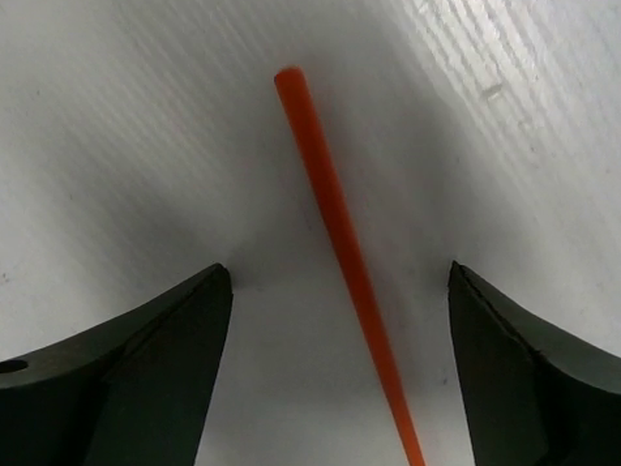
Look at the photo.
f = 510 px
<question>How far past the fingertips, in the pointing direction, is the red stick at (291,85)?
Options: 3 cm | 5 cm</question>
<answer>3 cm</answer>
<question>Estimate how far the red stick at (291,85) sits to the left or right of the gripper tips. Measure in centimeters. Roughly is fine.</question>
<answer>Left by 1 cm</answer>
